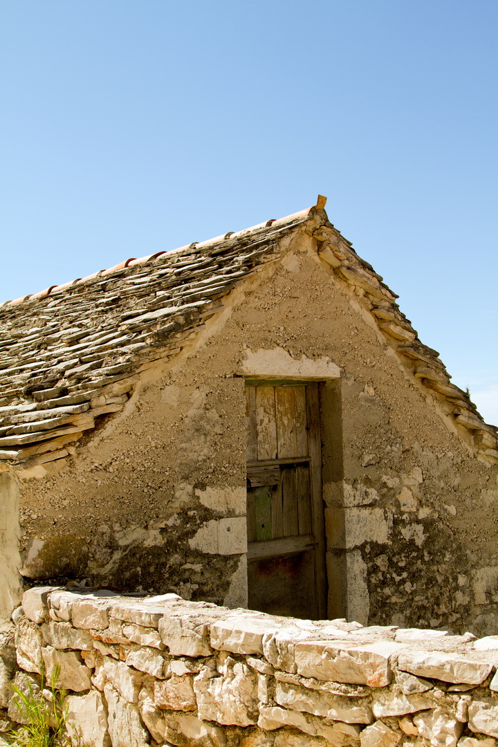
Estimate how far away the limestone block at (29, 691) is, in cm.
341.0
